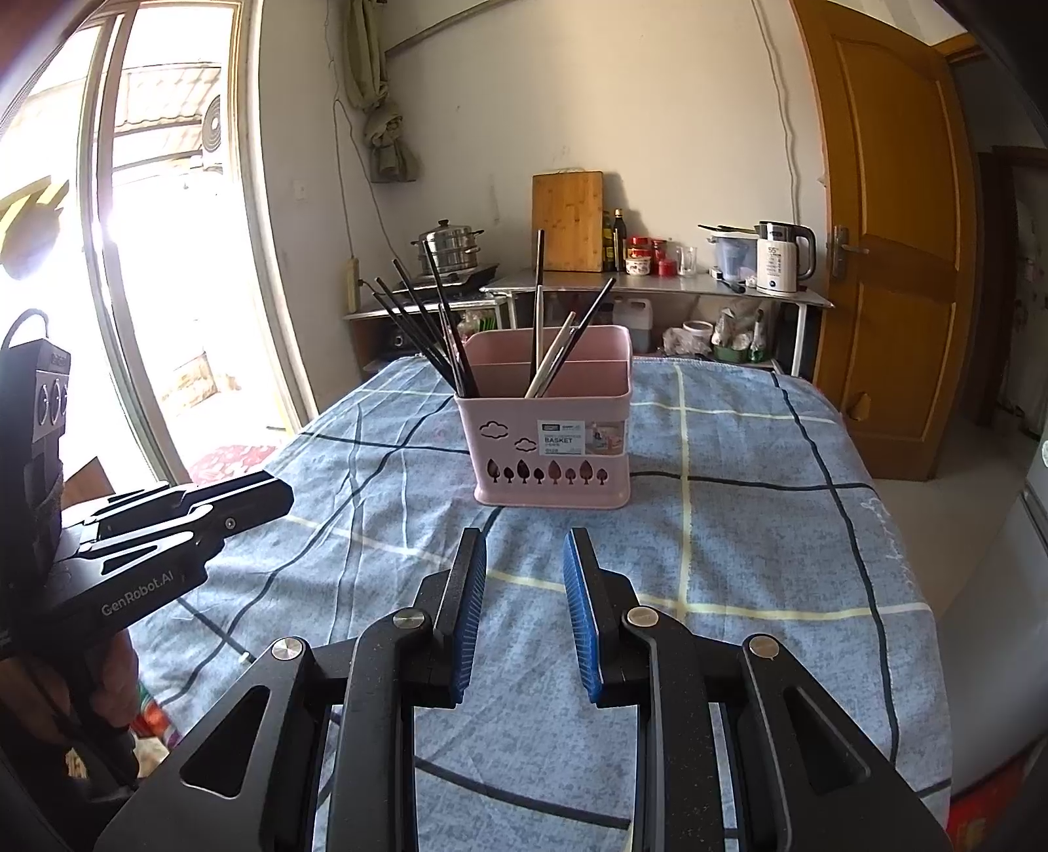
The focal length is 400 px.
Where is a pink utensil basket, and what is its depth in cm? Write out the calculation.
Location: (555, 451)
Edges: (461, 417), (629, 417)
Span in pixels = 629 − 461 = 168 px
Actual span ≈ 14.0 cm
Depth = focal length × actual span / span in pixels = 400 × 14.0 / 168 = 33.3 cm
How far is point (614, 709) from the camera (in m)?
0.195
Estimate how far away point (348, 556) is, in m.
0.330
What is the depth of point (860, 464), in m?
0.342
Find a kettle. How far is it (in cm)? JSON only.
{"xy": [780, 273], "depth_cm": 98.1}
